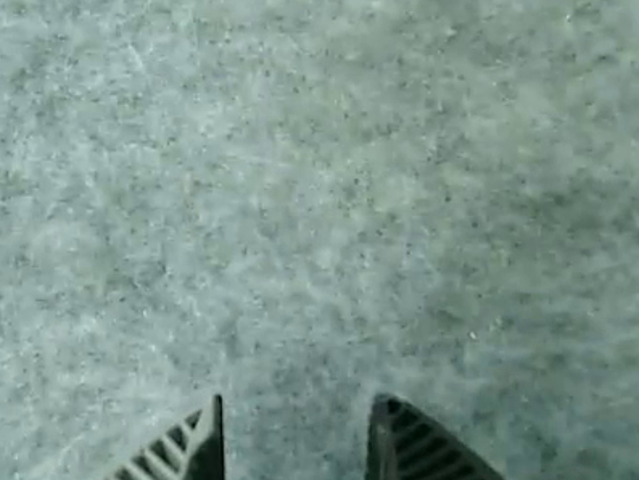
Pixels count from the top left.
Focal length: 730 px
farther object (point (377, 33) | point (501, 329)):
point (377, 33)
depth reading for point (380, 385) (inches):
5.9
range to point (443, 63) (inches):
6.8
depth reading for point (559, 144) (inches):
6.5
